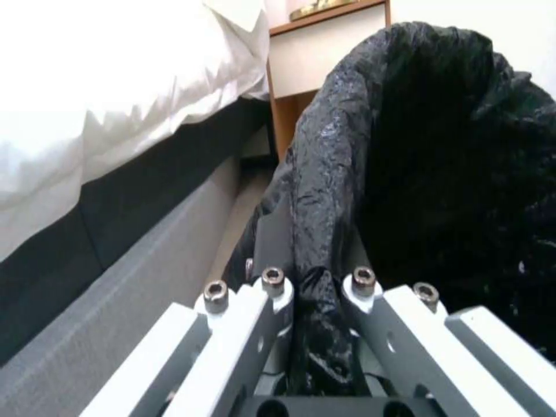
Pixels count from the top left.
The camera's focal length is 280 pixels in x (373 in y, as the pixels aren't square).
When the spot at <187, 117> and the spot at <249, 179> are compared by camera distance, the farther is the spot at <249, 179>.
A straight line from the spot at <478, 110> to the spot at <467, 243> would be 7.4 centimetres long.
From the lens, the spot at <478, 110> is about 18.0 centimetres away.
From where the picture was taken, the spot at <77, 377> is about 36.4 centimetres away.
